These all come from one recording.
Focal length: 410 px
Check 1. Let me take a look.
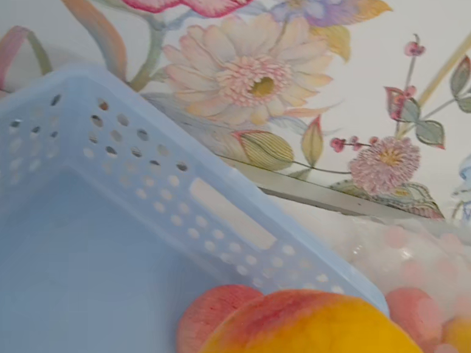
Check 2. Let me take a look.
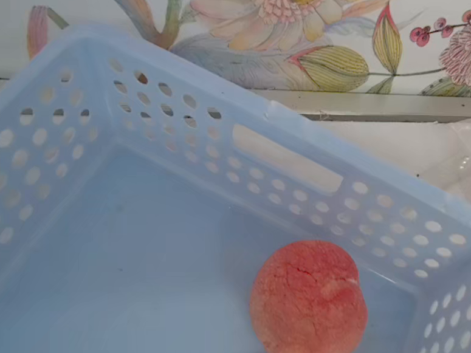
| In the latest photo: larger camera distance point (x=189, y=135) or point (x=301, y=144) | point (x=189, y=135) |
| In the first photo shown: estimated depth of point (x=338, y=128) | 41.2 centimetres |
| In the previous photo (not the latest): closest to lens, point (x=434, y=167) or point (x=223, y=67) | point (x=223, y=67) |
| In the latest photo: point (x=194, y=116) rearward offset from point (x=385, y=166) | 3.9 centimetres |
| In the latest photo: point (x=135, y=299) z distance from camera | 24.8 centimetres |
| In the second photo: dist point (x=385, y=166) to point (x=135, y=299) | 15.9 centimetres |
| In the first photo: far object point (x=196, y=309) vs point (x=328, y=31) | point (x=328, y=31) |
